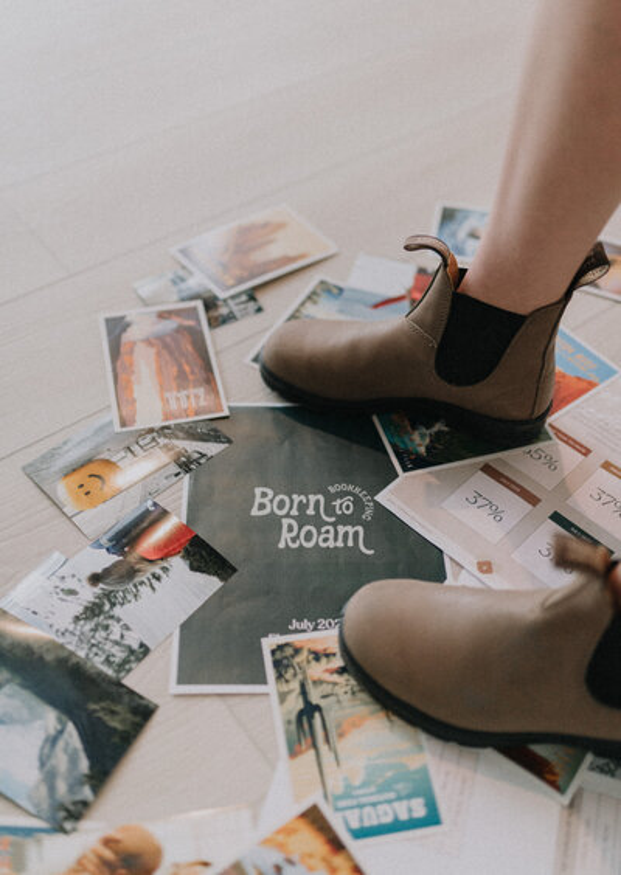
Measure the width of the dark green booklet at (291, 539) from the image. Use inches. Approx. 8.9 inches.
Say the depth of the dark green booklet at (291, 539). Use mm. Approx. 985 millimeters.
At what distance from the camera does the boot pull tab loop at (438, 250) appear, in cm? Approx. 95.5 centimeters.
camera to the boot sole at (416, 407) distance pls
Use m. Approx. 1.058 meters.
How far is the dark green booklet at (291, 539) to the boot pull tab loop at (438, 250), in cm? Approx. 26.8 centimeters.
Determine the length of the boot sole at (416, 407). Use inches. Approx. 9.8 inches.
